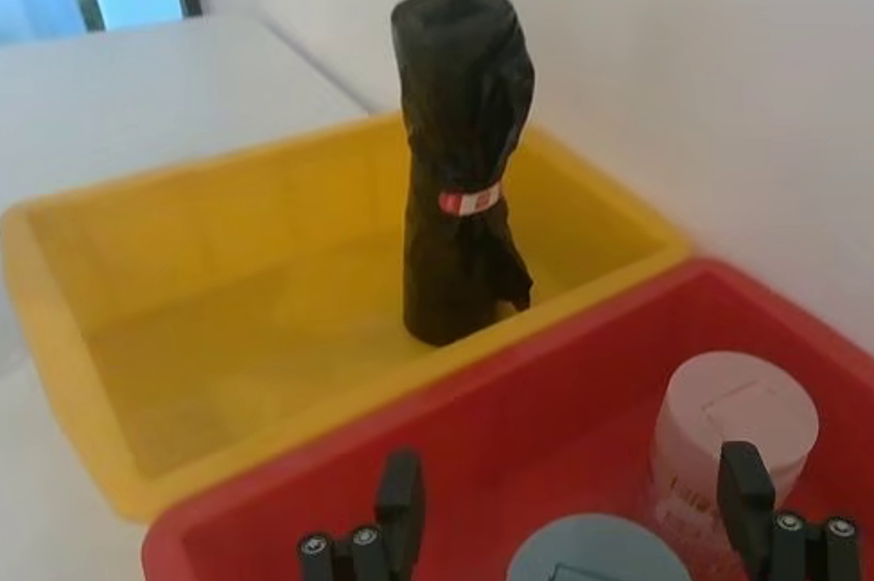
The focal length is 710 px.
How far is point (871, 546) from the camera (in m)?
0.276
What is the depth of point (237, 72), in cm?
54.3
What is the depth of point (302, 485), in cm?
20.9
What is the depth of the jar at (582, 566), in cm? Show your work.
Actual span: about 4.4 cm
Edges: (510, 566), (684, 567)
Span in the image = sqrt((684 - 510)^2 + (567 - 566)^2) = 174 px
Depth = focal length * actual span / span in the image = 710 * 4.4 / 174 = 18.0 cm
